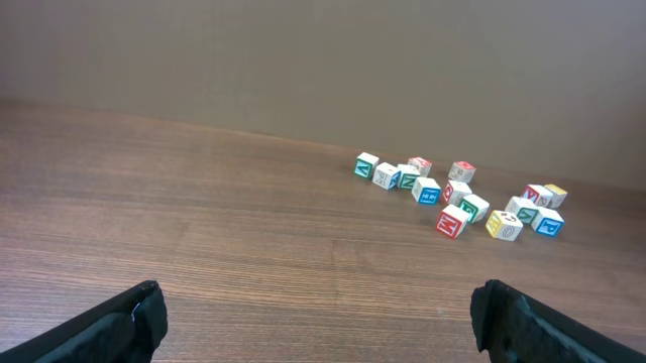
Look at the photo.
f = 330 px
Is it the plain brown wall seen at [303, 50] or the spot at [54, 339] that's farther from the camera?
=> Looking at the plain brown wall seen at [303, 50] and the spot at [54, 339], the one further back is the plain brown wall seen at [303, 50].
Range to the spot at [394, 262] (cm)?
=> The depth of the spot at [394, 262] is 37.5 cm.
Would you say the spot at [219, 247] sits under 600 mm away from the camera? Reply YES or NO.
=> YES
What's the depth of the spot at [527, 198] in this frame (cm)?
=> Along the camera's viewing axis, the spot at [527, 198] is 57.1 cm out.
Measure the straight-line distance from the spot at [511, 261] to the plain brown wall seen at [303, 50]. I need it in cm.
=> The Euclidean distance from the spot at [511, 261] to the plain brown wall seen at [303, 50] measures 44.2 cm.
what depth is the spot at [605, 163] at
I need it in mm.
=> The range from the camera to the spot at [605, 163] is 698 mm.
